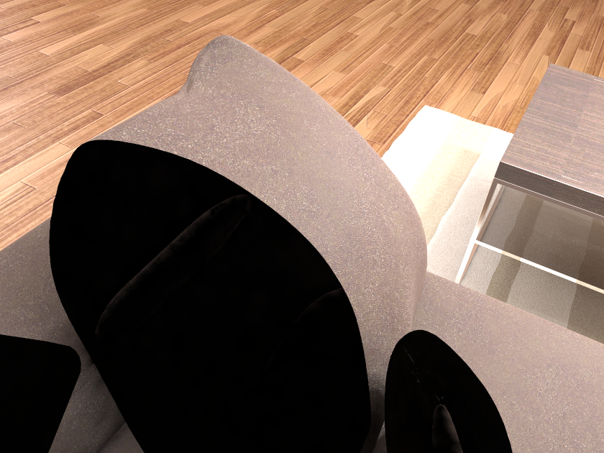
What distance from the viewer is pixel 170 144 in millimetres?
874

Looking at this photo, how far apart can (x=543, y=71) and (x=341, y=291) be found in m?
3.05

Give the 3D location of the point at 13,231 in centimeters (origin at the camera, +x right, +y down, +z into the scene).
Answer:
(-98, 2, 213)

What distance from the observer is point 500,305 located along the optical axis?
4.41 ft

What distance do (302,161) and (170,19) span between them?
3.09 metres

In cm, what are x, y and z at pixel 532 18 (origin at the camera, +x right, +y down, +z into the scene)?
(164, -149, 457)

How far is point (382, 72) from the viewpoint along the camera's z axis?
3515mm

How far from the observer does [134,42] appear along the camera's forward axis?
342 cm

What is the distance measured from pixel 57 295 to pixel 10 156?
1764mm

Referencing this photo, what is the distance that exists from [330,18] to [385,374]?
3512 millimetres

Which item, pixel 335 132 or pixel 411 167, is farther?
pixel 411 167

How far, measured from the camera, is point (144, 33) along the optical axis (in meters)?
3.53

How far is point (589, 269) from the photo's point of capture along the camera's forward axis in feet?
6.37

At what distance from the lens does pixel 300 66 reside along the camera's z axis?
3.45m

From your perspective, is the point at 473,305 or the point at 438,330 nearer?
the point at 438,330

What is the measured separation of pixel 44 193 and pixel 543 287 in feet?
5.96

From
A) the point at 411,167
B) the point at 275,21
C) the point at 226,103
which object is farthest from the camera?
the point at 275,21

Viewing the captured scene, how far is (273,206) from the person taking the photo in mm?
870

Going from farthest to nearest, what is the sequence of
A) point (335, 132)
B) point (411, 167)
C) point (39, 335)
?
point (411, 167) → point (335, 132) → point (39, 335)

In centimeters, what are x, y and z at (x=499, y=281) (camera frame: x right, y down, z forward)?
(69, 19, 225)

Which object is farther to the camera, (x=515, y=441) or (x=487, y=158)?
(x=487, y=158)

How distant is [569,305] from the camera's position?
2.20 meters

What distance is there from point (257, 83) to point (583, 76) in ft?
5.54
